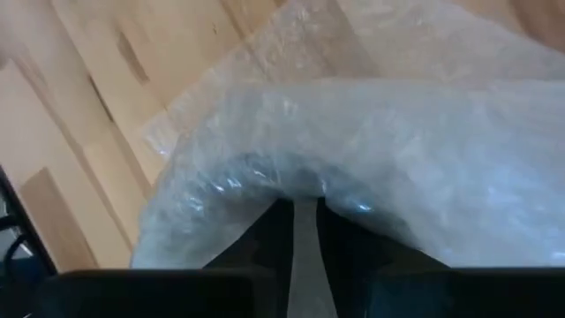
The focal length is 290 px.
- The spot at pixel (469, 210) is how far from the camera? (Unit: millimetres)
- The depth is 130 millimetres.
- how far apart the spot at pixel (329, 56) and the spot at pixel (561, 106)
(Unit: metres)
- I get 0.112 metres.
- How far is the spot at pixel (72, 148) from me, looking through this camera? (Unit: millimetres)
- 231 millimetres or so.
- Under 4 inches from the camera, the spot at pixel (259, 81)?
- No
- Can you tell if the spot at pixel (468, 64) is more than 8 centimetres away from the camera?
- Yes
